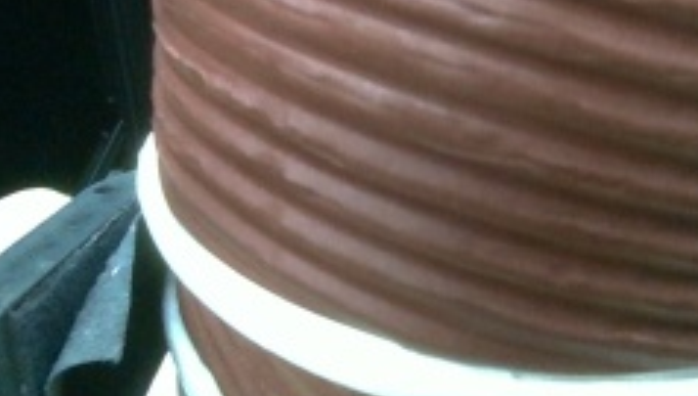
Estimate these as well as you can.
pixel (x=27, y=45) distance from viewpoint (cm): 140.0
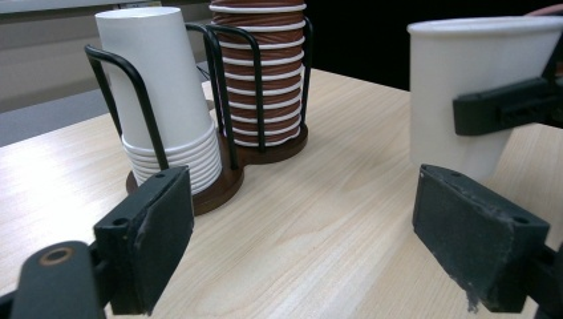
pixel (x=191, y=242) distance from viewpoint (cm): 21.6
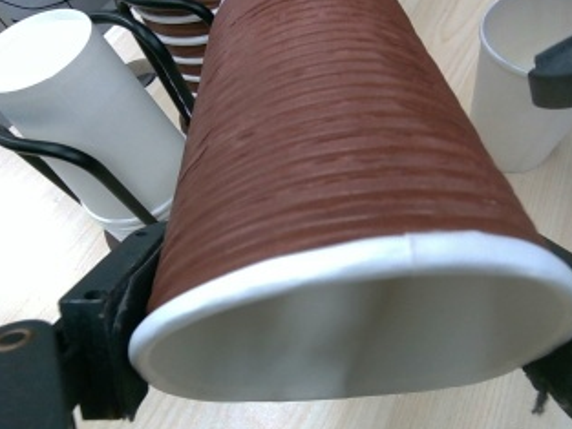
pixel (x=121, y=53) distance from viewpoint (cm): 41.8
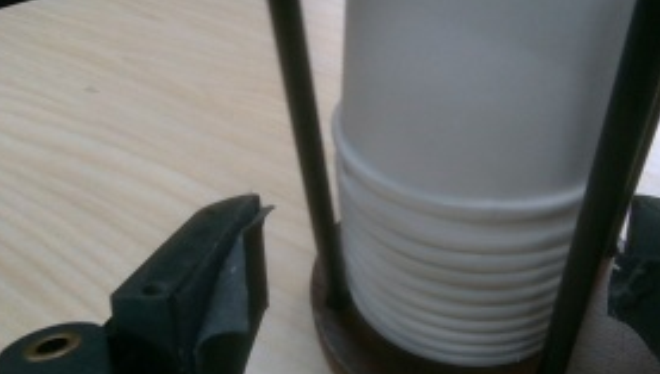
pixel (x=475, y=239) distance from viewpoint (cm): 10.8
